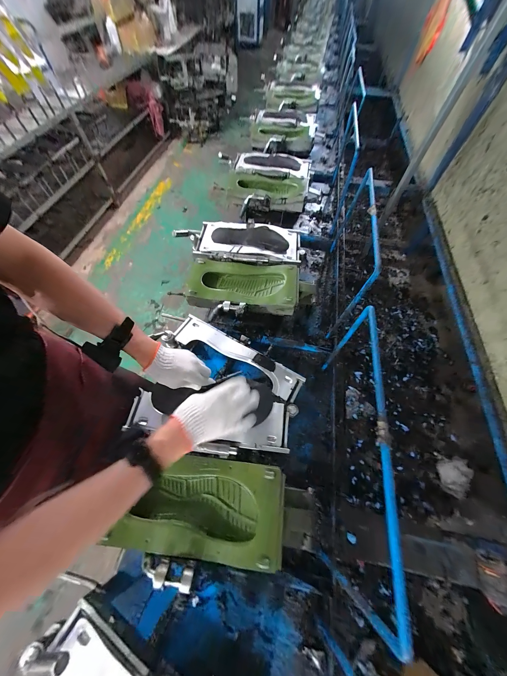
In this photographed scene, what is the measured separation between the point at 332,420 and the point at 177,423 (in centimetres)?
48.8

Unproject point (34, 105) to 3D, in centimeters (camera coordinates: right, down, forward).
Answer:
(-163.7, -173.8, 169.3)

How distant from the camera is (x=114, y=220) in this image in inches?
91.73

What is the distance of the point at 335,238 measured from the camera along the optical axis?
1122 millimetres

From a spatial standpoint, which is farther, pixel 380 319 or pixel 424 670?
pixel 380 319

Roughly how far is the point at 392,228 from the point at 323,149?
47.87 inches

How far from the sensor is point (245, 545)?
430 mm

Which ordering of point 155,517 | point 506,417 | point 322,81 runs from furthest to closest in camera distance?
point 322,81, point 506,417, point 155,517

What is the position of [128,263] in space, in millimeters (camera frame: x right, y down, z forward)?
(-1172, -699, 2121)

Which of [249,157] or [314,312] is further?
[249,157]

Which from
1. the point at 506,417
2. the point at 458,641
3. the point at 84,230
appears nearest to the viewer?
the point at 506,417

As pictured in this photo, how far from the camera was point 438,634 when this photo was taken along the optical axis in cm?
103.8

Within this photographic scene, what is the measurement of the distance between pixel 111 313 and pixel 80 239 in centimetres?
231.9

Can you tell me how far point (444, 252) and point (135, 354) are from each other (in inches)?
66.14

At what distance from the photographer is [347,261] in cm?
202.1

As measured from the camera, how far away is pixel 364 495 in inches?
48.06

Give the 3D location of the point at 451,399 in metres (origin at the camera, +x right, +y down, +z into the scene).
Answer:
(1.338, 0.415, 1.535)

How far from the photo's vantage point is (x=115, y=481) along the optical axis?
1.126 ft

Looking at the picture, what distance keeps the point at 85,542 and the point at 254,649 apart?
1.623ft

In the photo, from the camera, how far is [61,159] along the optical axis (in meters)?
1.953

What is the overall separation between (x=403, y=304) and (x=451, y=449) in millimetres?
1078

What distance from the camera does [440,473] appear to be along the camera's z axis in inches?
50.36

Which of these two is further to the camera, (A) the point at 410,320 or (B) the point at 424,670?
(A) the point at 410,320
